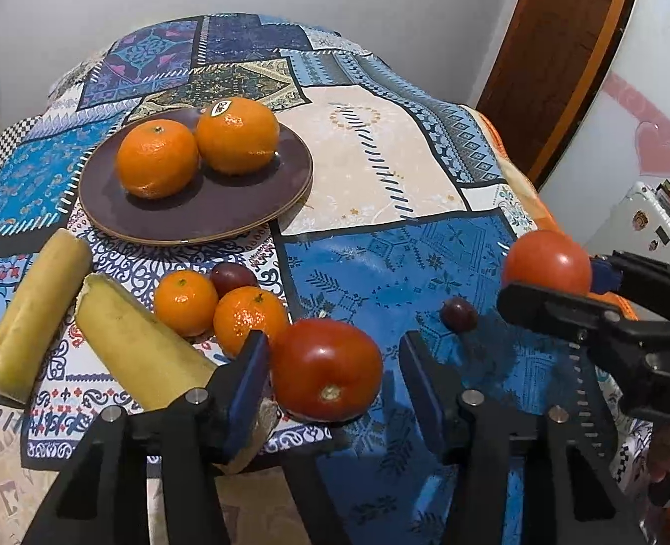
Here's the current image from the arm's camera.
- point (117, 311) depth value: 11.0 cm.
- point-to-point distance point (179, 264)–point (575, 328): 20.1 cm.
- point (424, 111)/point (460, 415) farther from lens: Point (424, 111).
- estimated depth of point (250, 203): 21.1 cm.
